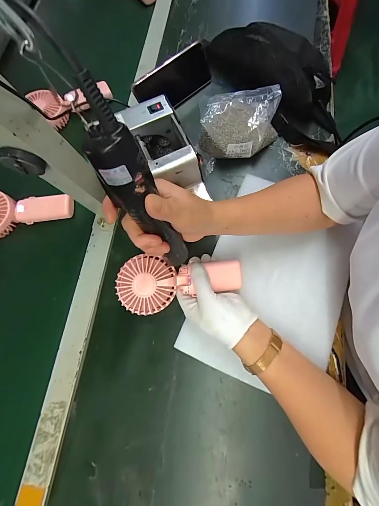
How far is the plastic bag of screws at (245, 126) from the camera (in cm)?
46.7
